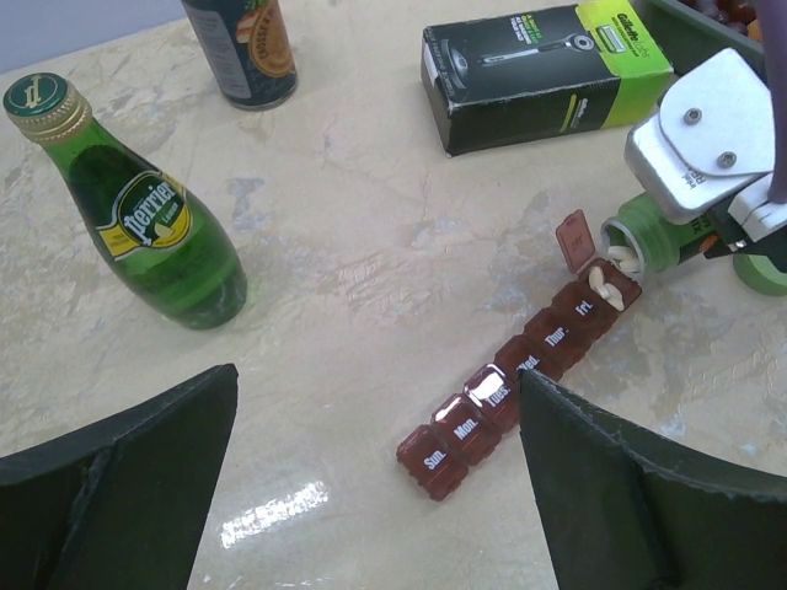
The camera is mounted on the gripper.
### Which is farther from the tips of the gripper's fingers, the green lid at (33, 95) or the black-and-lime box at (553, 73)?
the black-and-lime box

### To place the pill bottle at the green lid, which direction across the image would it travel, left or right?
left

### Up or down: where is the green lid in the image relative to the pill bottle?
up

